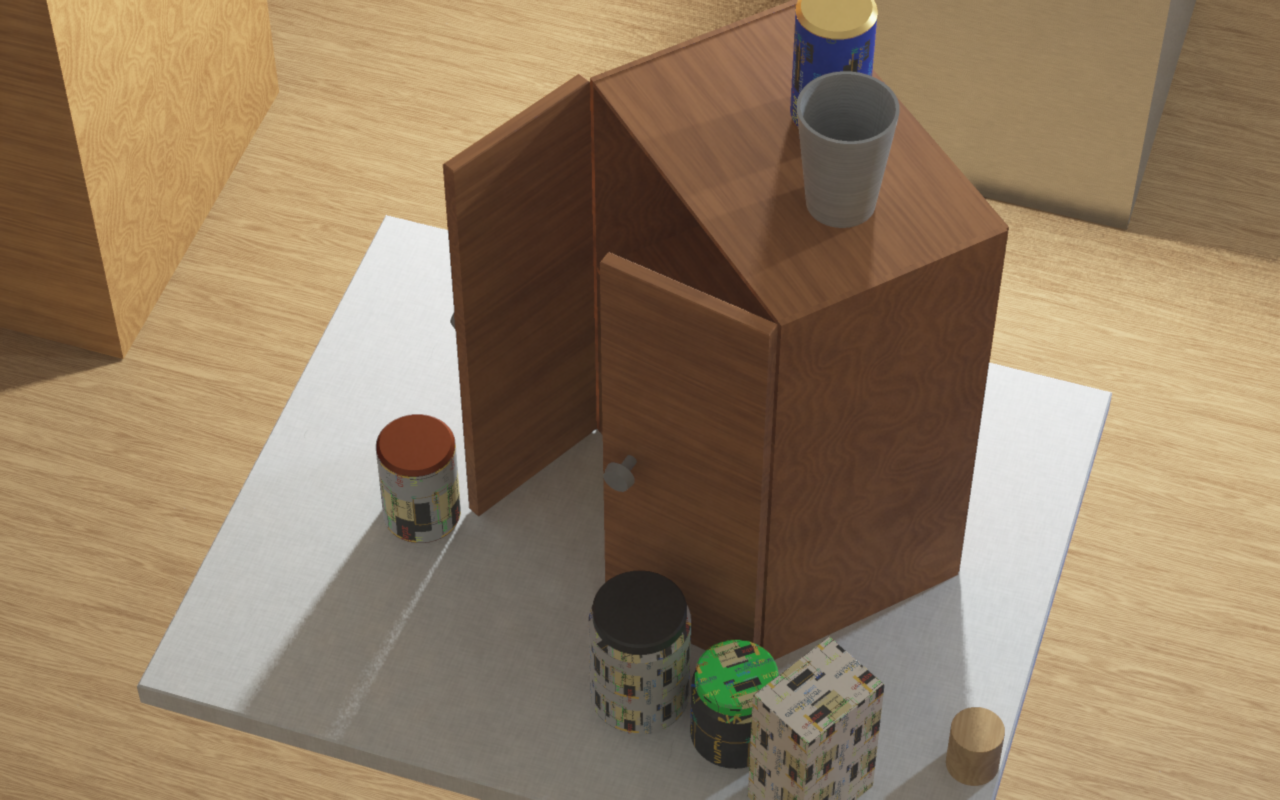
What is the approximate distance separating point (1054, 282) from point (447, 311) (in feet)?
3.731

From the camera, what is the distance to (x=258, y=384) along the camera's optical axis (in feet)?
11.984

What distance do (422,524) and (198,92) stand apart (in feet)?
3.911

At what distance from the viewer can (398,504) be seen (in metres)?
2.669

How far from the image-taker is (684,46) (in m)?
2.462

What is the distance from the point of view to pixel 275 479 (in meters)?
2.762

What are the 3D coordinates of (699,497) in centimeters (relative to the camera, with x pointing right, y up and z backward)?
(5.1, -8.3, -246.3)

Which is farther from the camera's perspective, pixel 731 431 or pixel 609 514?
pixel 609 514

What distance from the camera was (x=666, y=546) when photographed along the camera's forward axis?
8.345ft

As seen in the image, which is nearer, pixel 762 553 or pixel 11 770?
pixel 762 553

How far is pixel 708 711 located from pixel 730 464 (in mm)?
236

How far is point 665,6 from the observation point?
4100 mm

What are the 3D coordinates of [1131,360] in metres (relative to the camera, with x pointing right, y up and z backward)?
(0.629, 0.051, -3.677)

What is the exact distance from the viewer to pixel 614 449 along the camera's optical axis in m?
2.480

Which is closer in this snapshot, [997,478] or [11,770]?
[997,478]

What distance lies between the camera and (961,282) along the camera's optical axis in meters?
2.345

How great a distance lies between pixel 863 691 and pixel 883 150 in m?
0.466
